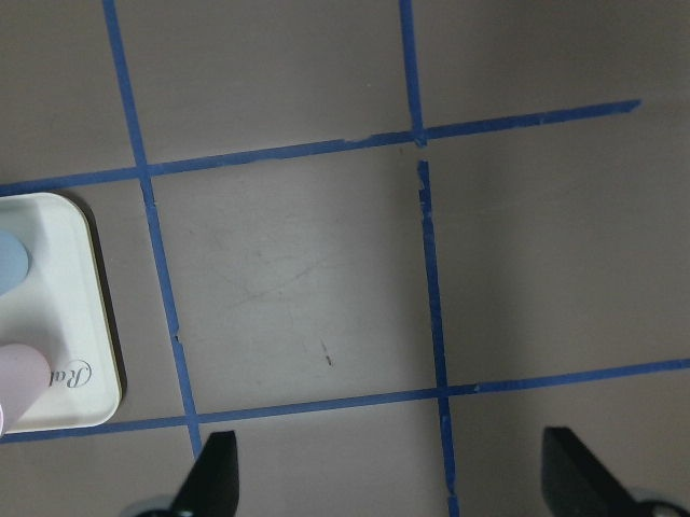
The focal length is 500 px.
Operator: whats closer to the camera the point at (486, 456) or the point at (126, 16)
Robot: The point at (126, 16)
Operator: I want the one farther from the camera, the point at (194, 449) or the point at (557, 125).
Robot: The point at (194, 449)
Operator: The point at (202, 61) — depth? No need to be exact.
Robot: ~417 mm
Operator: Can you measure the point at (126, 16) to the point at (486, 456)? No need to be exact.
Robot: ~509 mm
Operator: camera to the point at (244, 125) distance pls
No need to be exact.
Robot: ~427 mm
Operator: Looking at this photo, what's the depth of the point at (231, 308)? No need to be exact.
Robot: ~459 mm
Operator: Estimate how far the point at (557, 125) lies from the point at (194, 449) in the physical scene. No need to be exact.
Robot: ~448 mm
